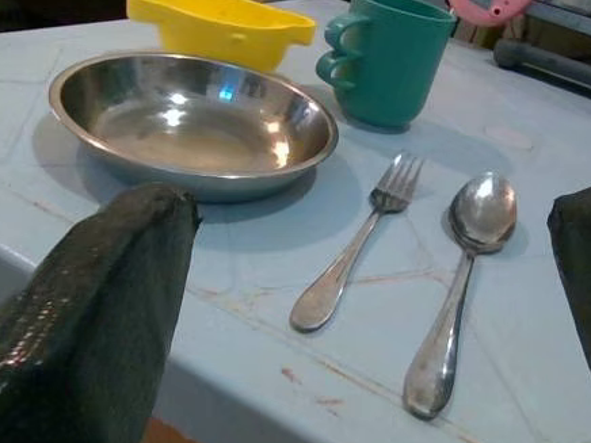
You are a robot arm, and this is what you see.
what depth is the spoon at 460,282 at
27.3 cm
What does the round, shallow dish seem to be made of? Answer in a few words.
Shiny metal
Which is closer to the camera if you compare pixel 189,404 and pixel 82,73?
pixel 189,404
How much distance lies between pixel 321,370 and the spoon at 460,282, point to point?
9.9 cm
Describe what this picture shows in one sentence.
Two dark gripper fingers frame a worn, pale tabletop holding a shallow silver dish, a fork, a spoon, green drinkware with handles and a yellow container.
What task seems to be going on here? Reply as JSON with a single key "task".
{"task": "handling or arranging tableware on a table"}
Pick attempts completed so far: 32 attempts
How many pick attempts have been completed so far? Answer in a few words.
32 attempts
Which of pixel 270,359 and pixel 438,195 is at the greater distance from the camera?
pixel 438,195
